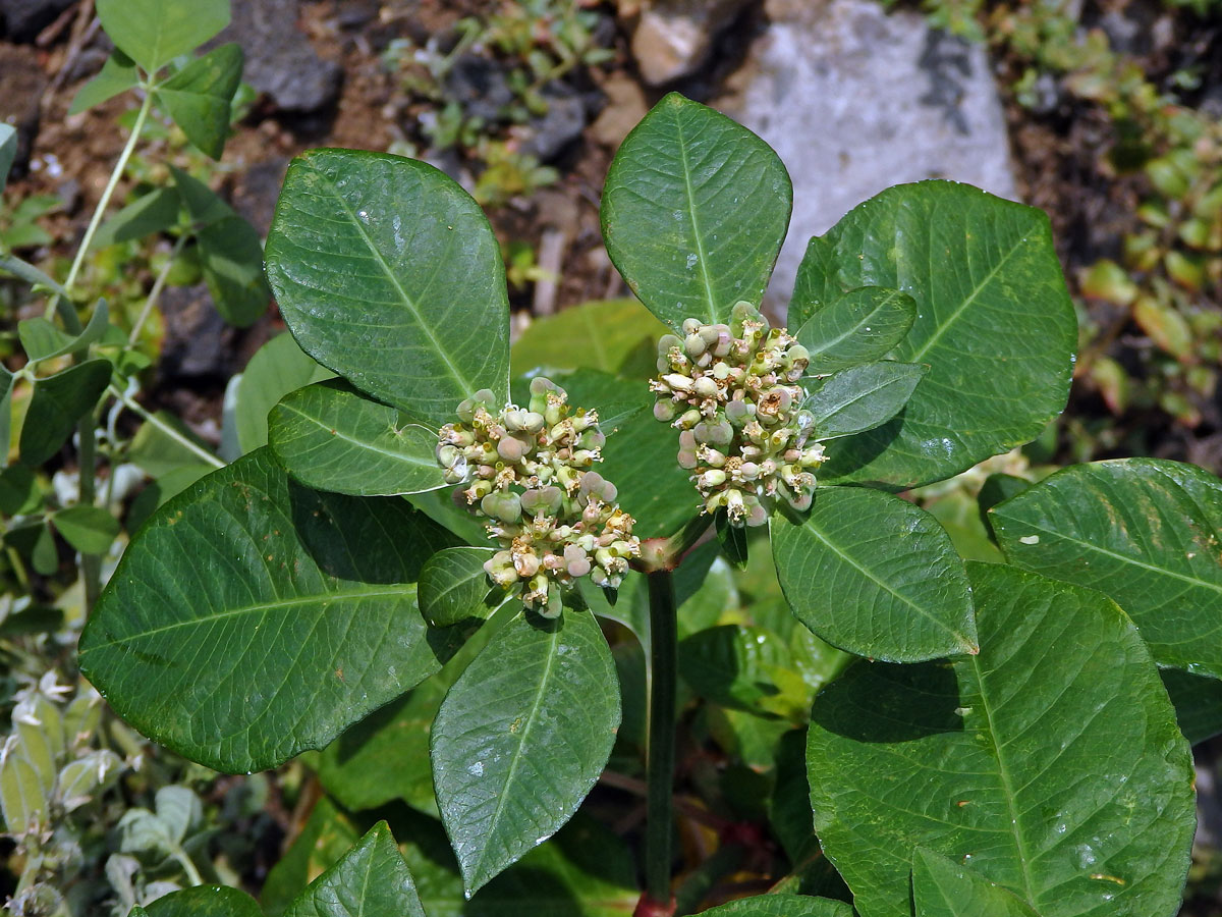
A string stretched from the spot at pixel 402,784 to the small oval leaf @ 523,738 would measure 108 millimetres.
Checking the green stem @ 660,736 against the small oval leaf @ 523,738, the one with less depth is the small oval leaf.
Measured from the camera, the flower cluster @ 538,494 is 212 millimetres away.
